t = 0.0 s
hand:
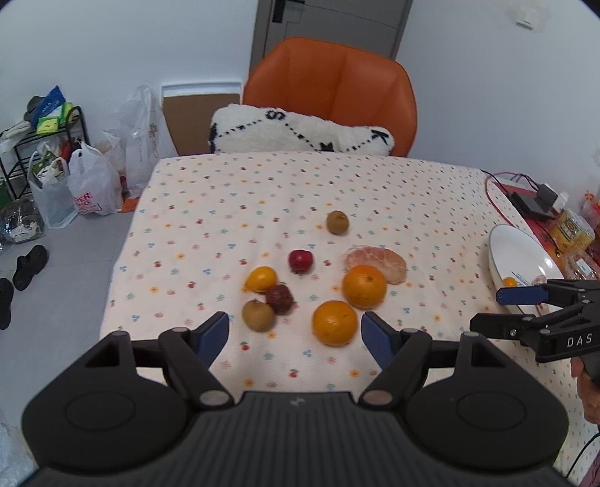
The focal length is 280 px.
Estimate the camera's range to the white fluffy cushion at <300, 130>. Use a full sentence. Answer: The white fluffy cushion at <300, 130> lies at roughly 0.650m from the camera.
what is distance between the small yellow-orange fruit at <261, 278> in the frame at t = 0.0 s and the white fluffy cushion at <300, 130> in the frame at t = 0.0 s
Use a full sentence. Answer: From the small yellow-orange fruit at <261, 278> in the frame at t = 0.0 s to the white fluffy cushion at <300, 130> in the frame at t = 0.0 s it is 0.518m.
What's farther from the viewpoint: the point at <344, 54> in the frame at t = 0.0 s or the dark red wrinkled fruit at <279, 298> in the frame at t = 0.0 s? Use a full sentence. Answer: Seen from the camera, of the point at <344, 54> in the frame at t = 0.0 s and the dark red wrinkled fruit at <279, 298> in the frame at t = 0.0 s the further one is the point at <344, 54> in the frame at t = 0.0 s.
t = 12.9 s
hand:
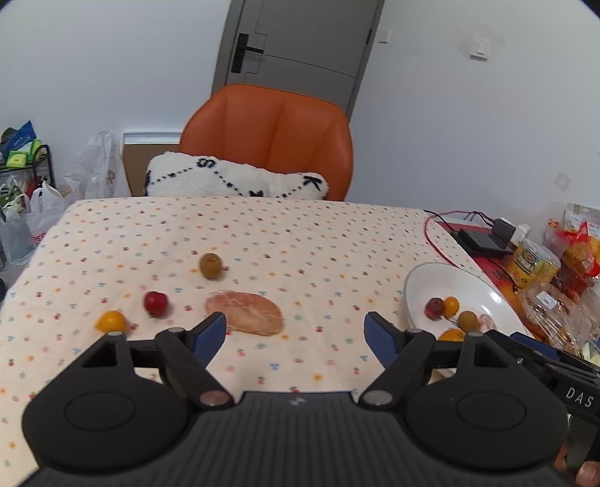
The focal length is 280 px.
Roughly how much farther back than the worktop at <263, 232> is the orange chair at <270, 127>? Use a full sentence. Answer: Taking the worktop at <263, 232> as the reference, the orange chair at <270, 127> is farther away by 0.347m.
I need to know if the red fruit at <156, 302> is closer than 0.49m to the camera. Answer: yes
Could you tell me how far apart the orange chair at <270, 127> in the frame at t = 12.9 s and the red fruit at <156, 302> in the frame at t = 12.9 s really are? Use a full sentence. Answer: The distance from the orange chair at <270, 127> in the frame at t = 12.9 s to the red fruit at <156, 302> in the frame at t = 12.9 s is 0.640m.
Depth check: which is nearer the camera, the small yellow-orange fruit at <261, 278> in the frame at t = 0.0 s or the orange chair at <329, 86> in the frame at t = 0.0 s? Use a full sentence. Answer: Comparing the small yellow-orange fruit at <261, 278> in the frame at t = 0.0 s with the orange chair at <329, 86> in the frame at t = 0.0 s, the nearer to the camera is the small yellow-orange fruit.
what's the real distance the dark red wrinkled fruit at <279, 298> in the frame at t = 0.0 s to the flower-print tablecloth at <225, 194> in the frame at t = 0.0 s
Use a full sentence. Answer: A straight line from the dark red wrinkled fruit at <279, 298> in the frame at t = 0.0 s to the flower-print tablecloth at <225, 194> in the frame at t = 0.0 s would be 0.173m long.
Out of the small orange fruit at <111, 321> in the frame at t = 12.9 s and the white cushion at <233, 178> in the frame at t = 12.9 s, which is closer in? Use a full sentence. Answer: Measured from the camera, the closer of the small orange fruit at <111, 321> in the frame at t = 12.9 s and the white cushion at <233, 178> in the frame at t = 12.9 s is the small orange fruit.
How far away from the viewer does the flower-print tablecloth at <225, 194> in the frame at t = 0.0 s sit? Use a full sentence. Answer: Measured from the camera, the flower-print tablecloth at <225, 194> in the frame at t = 0.0 s is 0.342m away.
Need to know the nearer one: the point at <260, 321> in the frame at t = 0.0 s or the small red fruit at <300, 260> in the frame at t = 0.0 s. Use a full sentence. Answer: Of the point at <260, 321> in the frame at t = 0.0 s and the small red fruit at <300, 260> in the frame at t = 0.0 s, the camera is closer to the point at <260, 321> in the frame at t = 0.0 s.
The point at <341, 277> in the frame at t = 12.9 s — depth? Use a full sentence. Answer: The camera is separated from the point at <341, 277> in the frame at t = 12.9 s by 0.341m.
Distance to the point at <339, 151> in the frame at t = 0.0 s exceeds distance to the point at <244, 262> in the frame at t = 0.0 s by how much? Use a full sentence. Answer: Compared with the point at <244, 262> in the frame at t = 0.0 s, the point at <339, 151> in the frame at t = 0.0 s is farther from the lens by 0.399m.
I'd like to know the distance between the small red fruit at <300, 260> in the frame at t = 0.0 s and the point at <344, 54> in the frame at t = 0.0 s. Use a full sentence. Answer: Going straight from the small red fruit at <300, 260> in the frame at t = 0.0 s to the point at <344, 54> in the frame at t = 0.0 s covers 0.694m.
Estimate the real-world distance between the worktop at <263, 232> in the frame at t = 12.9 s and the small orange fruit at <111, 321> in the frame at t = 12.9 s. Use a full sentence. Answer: The estimated distance from the small orange fruit at <111, 321> in the frame at t = 12.9 s to the worktop at <263, 232> in the frame at t = 12.9 s is 0.234m.
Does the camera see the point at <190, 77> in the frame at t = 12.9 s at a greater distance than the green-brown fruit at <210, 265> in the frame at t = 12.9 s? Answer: yes
